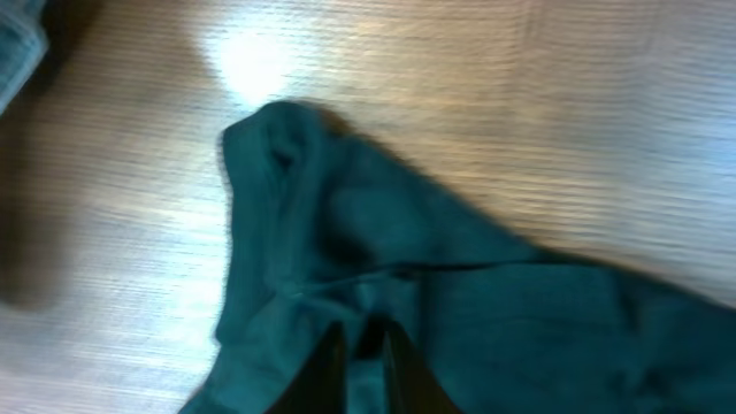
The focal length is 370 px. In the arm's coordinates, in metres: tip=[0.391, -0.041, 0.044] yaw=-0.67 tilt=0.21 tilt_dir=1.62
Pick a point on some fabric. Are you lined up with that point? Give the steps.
Fabric: pixel (550, 334)
Going straight down, the gripper lands at: (382, 269)
Offset right in the image ≈ 0.061 m
Offset up in the image ≈ -0.023 m
Image right, in the arm's axes = (cos(yaw), sin(yaw)) = (cos(-0.67), sin(-0.67)) = (0.784, -0.621)
Image up, in the arm's axes = (-sin(yaw), cos(yaw)) = (0.621, 0.784)
Move = offset right × image right + offset up × image up = 0.061 × (0.784, -0.621) + (-0.023) × (0.621, 0.784) = (0.034, -0.056) m
Goal = tip + move = (0.391, -0.041) + (0.034, -0.056) = (0.425, -0.097) m
Length of the move = √(0.034² + (-0.056)²) = 0.066 m
Lined up (within 0.02 m)? 0.066 ≥ 0.02, so no
